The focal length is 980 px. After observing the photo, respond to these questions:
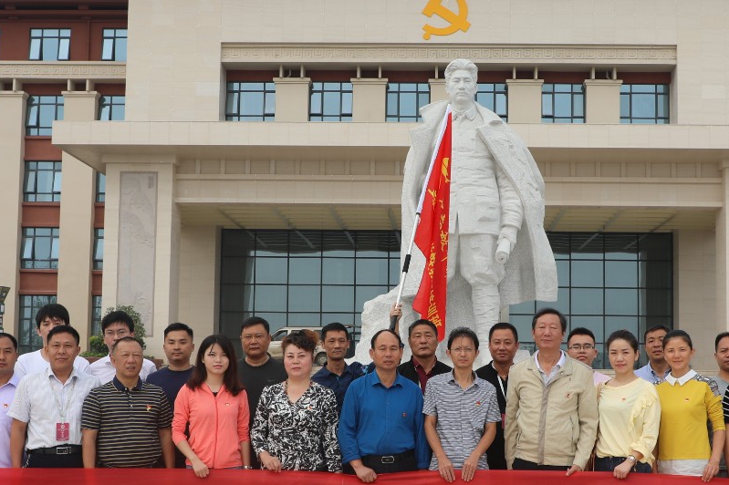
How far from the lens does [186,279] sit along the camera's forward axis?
1297 inches

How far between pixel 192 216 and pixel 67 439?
87.1 feet

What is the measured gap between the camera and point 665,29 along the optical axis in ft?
99.5

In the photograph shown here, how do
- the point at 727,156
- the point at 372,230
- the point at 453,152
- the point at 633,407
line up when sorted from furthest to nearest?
1. the point at 372,230
2. the point at 727,156
3. the point at 453,152
4. the point at 633,407

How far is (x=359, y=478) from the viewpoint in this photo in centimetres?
558

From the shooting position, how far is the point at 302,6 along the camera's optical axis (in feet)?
103

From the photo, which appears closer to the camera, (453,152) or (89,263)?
(453,152)

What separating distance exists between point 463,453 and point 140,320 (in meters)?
23.7

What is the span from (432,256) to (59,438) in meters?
3.83

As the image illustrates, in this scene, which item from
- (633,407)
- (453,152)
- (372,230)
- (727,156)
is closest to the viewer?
(633,407)

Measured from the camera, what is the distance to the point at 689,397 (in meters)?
5.51

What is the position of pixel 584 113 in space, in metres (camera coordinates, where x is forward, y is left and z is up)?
(30.90, -6.97, 4.08)

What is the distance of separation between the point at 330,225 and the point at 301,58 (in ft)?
18.3

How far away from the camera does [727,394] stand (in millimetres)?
5698

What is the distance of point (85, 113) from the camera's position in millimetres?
34976

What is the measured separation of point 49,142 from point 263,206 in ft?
34.1

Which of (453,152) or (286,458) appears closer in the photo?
(286,458)

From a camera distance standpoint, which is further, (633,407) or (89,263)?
(89,263)

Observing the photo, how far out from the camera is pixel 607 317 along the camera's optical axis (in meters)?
33.2

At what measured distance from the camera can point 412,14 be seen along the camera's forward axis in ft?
103

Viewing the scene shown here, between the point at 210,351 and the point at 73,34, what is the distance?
1292 inches

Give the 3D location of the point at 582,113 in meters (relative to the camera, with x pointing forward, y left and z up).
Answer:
(31.04, -6.95, 4.09)

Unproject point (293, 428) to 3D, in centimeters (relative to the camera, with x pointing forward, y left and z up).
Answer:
(568, 41, -109)
